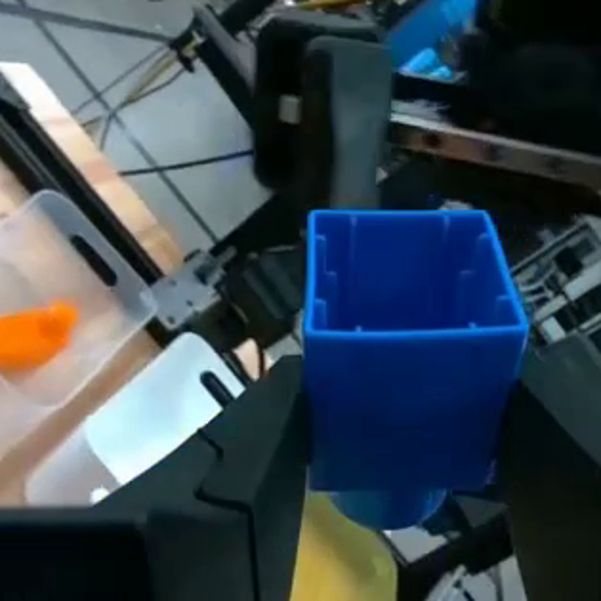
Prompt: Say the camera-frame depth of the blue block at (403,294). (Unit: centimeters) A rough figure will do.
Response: The camera is 11 cm from the blue block at (403,294).

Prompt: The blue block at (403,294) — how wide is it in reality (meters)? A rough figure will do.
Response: Looks like 0.03 m.

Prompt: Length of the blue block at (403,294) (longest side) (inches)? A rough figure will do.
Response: Somewhere around 2 in.

